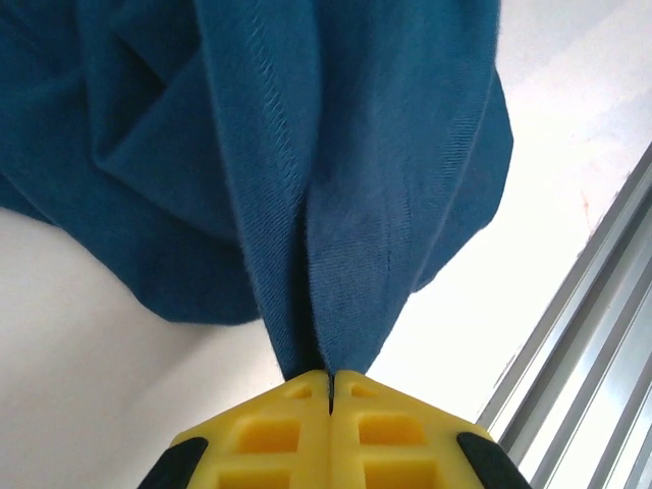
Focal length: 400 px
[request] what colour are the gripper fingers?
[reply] yellow
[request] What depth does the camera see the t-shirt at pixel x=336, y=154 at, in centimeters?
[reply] about 9.3 centimetres
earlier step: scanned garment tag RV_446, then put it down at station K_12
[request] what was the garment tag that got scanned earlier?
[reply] the garment tag scanned earlier was RV_446.
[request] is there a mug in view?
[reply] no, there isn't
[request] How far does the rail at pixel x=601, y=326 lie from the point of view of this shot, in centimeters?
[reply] about 22.2 centimetres
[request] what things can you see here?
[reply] a piece of fabric, gripper fingers, a pale surface and a grooved metal rail
